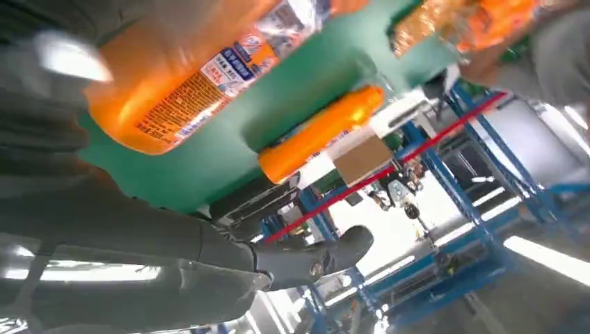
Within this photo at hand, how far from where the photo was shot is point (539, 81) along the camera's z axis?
2.553 feet

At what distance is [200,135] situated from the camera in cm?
43.0

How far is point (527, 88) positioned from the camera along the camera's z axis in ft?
2.690

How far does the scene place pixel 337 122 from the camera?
567 mm

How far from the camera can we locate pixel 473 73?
923mm
